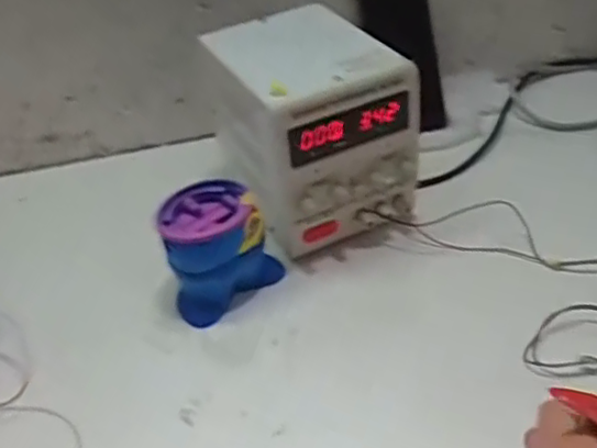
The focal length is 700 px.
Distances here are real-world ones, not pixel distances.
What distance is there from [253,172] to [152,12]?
0.20m

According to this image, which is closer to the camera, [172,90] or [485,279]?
[485,279]

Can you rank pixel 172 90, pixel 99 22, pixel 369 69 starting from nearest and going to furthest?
pixel 369 69 < pixel 99 22 < pixel 172 90

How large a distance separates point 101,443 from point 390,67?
34.6cm

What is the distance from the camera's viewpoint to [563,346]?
50.1cm

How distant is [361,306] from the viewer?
0.56 m

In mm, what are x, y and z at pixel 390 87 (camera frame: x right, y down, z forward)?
(72, -107, 542)

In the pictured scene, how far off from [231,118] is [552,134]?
1.098 ft

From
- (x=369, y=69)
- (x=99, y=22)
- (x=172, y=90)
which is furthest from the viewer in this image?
(x=172, y=90)

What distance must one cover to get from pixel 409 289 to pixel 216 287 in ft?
0.51

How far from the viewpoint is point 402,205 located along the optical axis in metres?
0.62

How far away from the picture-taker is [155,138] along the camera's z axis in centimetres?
78.6

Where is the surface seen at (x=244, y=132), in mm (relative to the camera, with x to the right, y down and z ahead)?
(-46, -79, 602)

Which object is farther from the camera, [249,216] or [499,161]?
[499,161]

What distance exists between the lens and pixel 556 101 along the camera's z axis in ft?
2.49

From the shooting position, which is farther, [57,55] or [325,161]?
[57,55]

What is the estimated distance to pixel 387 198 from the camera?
60.7 centimetres

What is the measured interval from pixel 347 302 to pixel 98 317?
198mm

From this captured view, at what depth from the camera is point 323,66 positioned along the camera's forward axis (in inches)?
21.70

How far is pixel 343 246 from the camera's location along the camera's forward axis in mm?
613

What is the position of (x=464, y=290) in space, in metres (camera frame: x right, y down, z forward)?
(0.135, 0.054, 0.567)

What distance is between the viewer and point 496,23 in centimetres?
77.1

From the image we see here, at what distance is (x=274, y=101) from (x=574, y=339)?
28.0 centimetres
